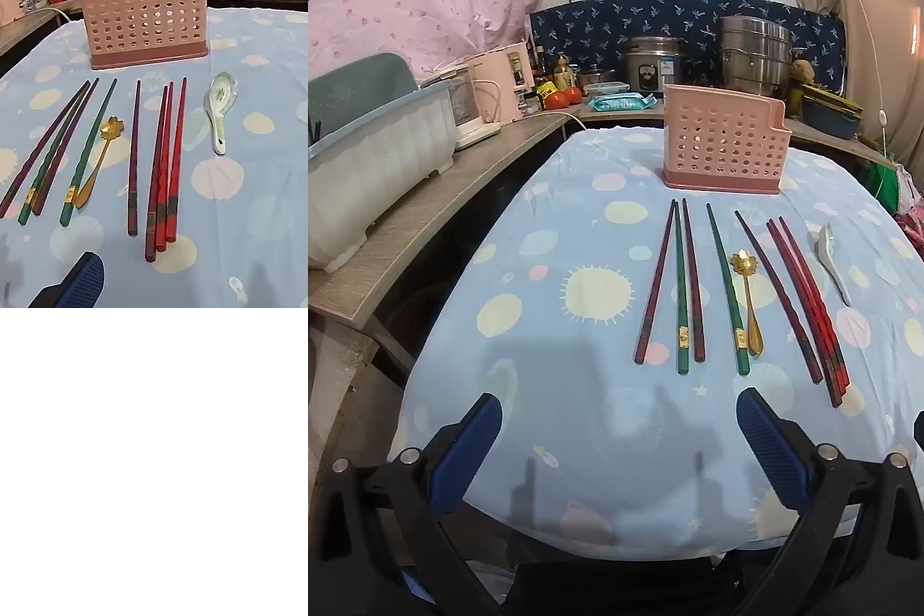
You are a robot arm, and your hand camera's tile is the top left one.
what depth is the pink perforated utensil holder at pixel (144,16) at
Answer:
About 40.0 centimeters.
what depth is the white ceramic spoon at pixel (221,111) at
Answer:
About 31.8 centimeters.
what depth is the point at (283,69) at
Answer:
About 37.1 centimeters.
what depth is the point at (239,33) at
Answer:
About 50.1 centimeters.
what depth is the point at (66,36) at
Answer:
About 61.2 centimeters.
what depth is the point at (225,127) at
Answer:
About 29.8 centimeters.
